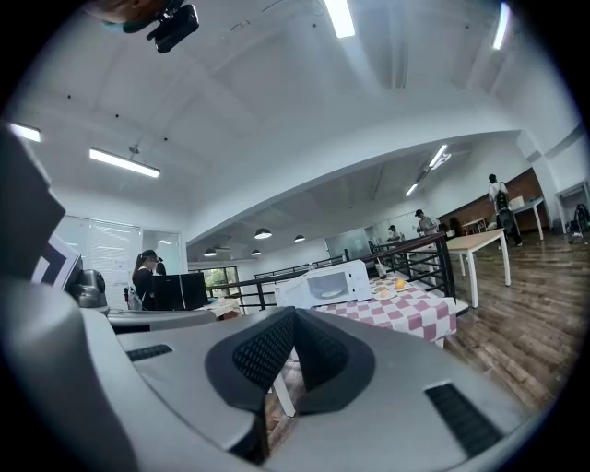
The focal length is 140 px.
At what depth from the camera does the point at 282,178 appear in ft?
6.374

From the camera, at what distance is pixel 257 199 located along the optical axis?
209.7 centimetres

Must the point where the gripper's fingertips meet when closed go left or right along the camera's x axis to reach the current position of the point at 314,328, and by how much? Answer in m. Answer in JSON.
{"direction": "right", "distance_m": 0.019}

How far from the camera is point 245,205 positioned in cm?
219.1

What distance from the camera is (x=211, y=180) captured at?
8.478 feet

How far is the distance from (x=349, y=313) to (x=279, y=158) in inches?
84.37

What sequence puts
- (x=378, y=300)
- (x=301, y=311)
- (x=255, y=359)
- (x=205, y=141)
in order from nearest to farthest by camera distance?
1. (x=255, y=359)
2. (x=301, y=311)
3. (x=378, y=300)
4. (x=205, y=141)

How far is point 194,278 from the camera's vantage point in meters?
1.551

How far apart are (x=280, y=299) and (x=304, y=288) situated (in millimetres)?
339

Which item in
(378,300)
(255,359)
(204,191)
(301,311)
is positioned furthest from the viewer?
(204,191)

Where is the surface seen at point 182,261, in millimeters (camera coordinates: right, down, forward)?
(-2527, 570, 2639)

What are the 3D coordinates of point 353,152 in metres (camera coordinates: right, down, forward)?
(0.758, -1.076, 1.553)

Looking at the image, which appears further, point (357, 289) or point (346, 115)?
point (346, 115)

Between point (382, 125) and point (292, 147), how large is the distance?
131.0cm

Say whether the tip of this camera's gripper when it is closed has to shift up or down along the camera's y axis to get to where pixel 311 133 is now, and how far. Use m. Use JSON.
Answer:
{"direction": "up", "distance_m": 1.571}

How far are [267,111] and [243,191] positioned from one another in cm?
133.4

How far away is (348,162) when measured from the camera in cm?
157.8

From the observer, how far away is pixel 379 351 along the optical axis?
44 mm

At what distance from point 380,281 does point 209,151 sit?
10.309 feet

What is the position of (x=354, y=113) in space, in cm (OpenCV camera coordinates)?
(86.5, -176.9, 153.2)

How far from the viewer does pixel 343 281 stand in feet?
2.968

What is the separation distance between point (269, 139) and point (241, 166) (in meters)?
0.677

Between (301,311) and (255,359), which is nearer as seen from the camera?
(255,359)

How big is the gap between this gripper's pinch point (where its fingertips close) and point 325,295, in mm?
956

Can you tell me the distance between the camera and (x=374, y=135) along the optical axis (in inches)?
56.79

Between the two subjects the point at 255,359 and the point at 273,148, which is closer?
the point at 255,359

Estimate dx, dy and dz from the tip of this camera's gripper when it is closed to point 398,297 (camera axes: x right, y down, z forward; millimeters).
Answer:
(605, 298, 545)
